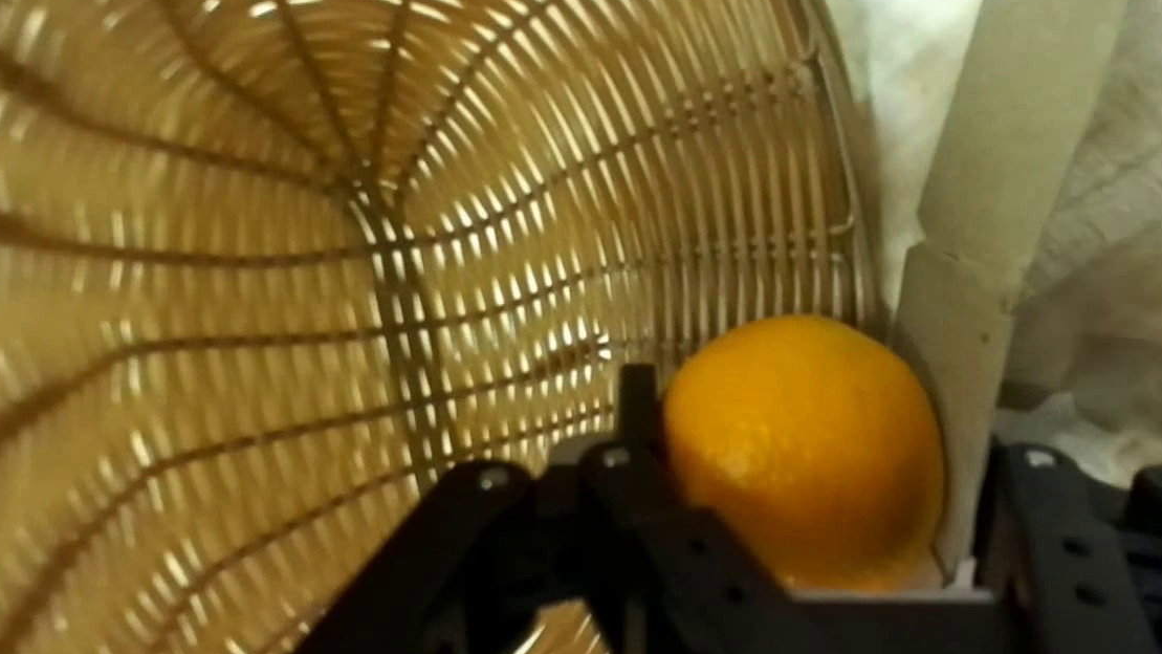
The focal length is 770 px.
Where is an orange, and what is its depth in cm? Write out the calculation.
Position in the image: (802, 430)
Edges: (701, 349), (930, 546)
Size in pixels = √((930 − 701)² + (546 − 349)²) = 302 px
Actual size ≈ 5.2 cm
Distance = focal length × actual size ÷ size in pixels = 770 × 5.2 ÷ 302 = 13.3 cm
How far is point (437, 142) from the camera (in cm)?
22.0
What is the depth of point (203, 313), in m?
0.227
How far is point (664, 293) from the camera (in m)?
0.196
